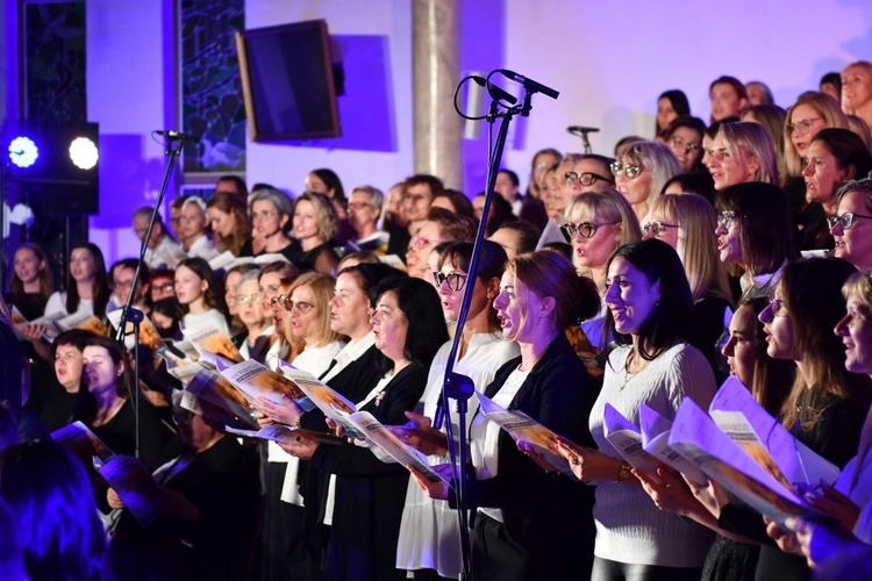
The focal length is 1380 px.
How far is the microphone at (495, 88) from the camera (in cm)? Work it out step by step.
Opposite edges: (476, 76), (512, 104)
Real span parallel to the image plane ≈ 11.3 cm
Apparent span = √((512 − 476)² + (104 − 76)²) = 46 px
Depth = focal length × real span ÷ apparent span = 1380 × 11.3 ÷ 46 = 339.0 cm
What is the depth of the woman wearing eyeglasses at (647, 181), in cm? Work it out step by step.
Opposite edges: (666, 144), (625, 197)
Real span parallel to the image plane ≈ 25.4 cm
Apparent span = √((666 − 625)² + (197 − 144)²) = 67 px
Depth = focal length × real span ÷ apparent span = 1380 × 25.4 ÷ 67 = 523.2 cm
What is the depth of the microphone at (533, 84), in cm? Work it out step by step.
Opposite edges: (501, 72), (557, 97)
Real span parallel to the image plane ≈ 15.0 cm
Apparent span = √((557 − 501)² + (97 − 72)²) = 61 px
Depth = focal length × real span ÷ apparent span = 1380 × 15.0 ÷ 61 = 339.3 cm
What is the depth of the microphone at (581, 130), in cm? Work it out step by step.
Opposite edges: (566, 130), (600, 130)
Real span parallel to the image plane ≈ 21.5 cm
Apparent span = 600 − 566 = 34 px
Depth = focal length × real span ÷ apparent span = 1380 × 21.5 ÷ 34 = 872.6 cm
